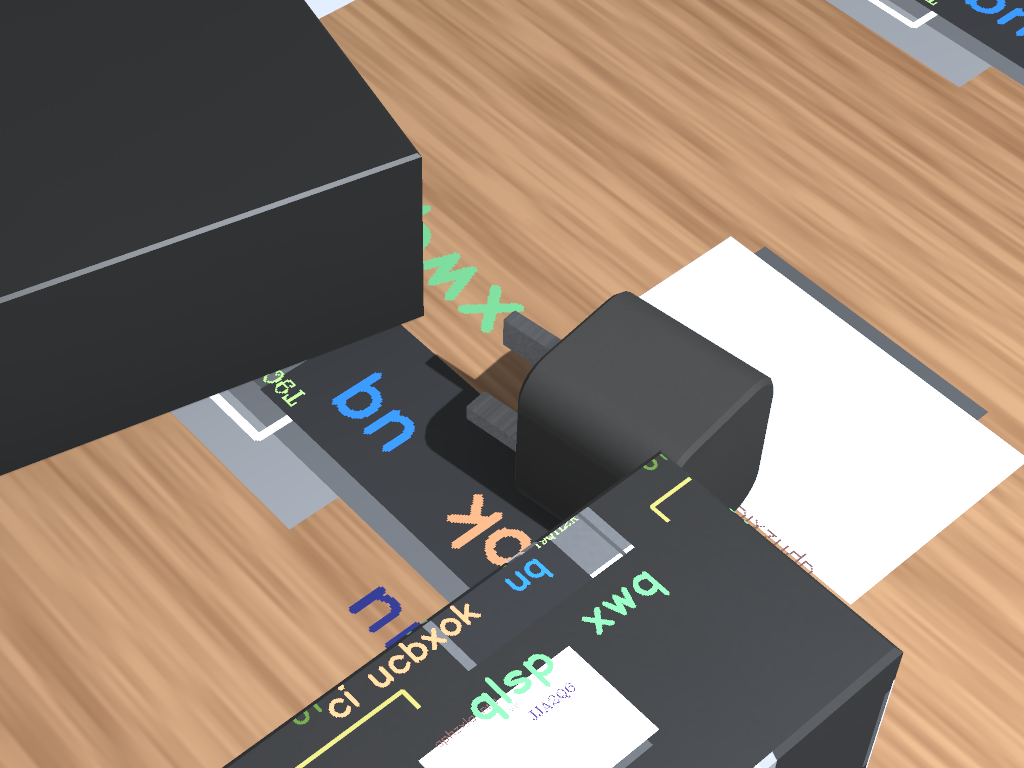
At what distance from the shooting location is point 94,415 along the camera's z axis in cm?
44.7

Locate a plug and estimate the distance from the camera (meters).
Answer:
(627, 406), 0.408 meters

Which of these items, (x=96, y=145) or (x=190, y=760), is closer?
(x=190, y=760)

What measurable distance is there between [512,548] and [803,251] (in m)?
0.120

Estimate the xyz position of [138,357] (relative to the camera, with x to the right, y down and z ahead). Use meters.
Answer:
(-0.083, -0.006, 0.441)

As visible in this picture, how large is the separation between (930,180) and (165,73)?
0.658 ft

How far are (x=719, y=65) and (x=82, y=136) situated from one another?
189 mm

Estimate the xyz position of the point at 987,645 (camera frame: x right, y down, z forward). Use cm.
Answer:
(10.2, 5.6, 42.3)

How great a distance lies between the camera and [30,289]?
0.411 meters

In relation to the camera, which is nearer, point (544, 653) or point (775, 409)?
point (544, 653)

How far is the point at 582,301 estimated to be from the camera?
48.7cm

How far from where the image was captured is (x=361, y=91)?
45.4 cm

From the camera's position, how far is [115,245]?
42.0 cm

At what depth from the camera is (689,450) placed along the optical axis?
1.315 feet

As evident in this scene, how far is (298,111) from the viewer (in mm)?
449

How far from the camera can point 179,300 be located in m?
0.435

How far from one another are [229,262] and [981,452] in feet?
0.584

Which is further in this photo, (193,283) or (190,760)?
(193,283)
